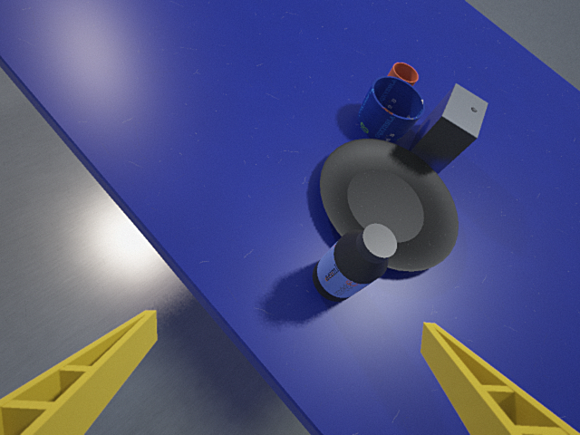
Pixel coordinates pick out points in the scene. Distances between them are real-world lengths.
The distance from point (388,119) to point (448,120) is 6.9 centimetres.
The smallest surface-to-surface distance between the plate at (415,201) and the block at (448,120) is 0.7 centimetres.
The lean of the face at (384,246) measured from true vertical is 90 degrees.
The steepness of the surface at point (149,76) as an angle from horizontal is 0 degrees.
